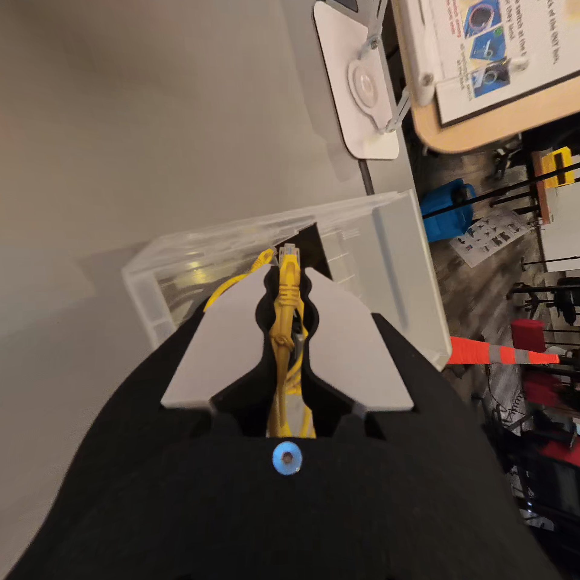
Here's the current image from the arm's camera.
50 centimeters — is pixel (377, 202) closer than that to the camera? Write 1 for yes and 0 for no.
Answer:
1
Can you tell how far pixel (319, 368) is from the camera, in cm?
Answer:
7.2 centimeters
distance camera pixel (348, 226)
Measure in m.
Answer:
0.367 meters
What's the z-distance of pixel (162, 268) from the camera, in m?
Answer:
0.212 meters
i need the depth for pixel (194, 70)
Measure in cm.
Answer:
24.2 centimeters
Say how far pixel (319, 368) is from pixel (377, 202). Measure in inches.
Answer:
8.9 inches
